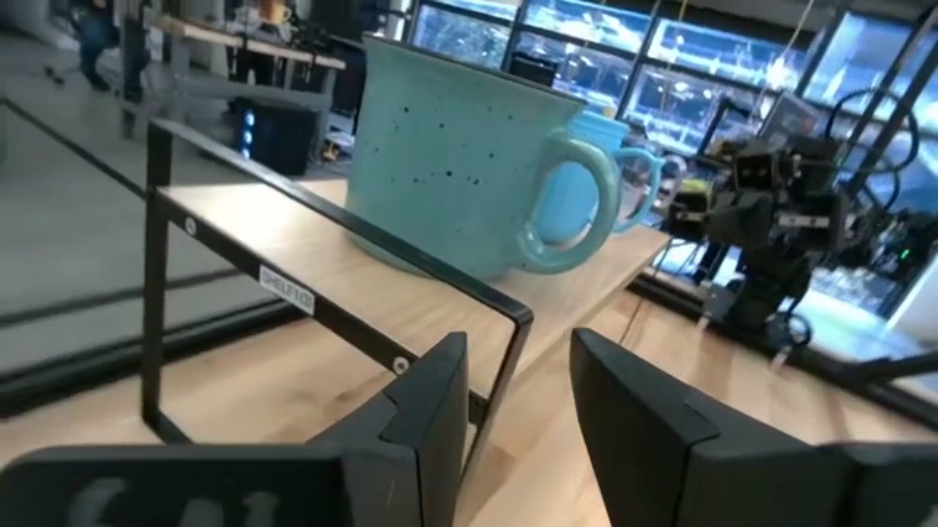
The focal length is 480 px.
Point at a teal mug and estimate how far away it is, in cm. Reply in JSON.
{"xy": [463, 141], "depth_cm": 19.7}
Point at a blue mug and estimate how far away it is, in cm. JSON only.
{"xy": [572, 192], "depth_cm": 26.8}
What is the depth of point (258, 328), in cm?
39.3
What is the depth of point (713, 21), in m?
3.298
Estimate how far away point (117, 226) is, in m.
2.169
